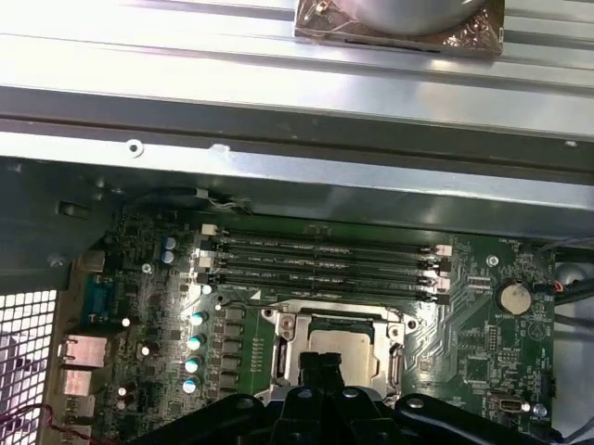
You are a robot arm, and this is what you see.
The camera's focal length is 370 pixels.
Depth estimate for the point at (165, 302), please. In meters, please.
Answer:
0.24 meters.
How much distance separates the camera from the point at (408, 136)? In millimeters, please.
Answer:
98 millimeters.
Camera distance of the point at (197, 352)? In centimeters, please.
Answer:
24 centimeters.
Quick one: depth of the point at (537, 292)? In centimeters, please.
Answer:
24 centimeters.
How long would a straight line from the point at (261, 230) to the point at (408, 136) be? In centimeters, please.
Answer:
16 centimeters.
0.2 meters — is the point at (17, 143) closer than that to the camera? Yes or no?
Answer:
Yes.
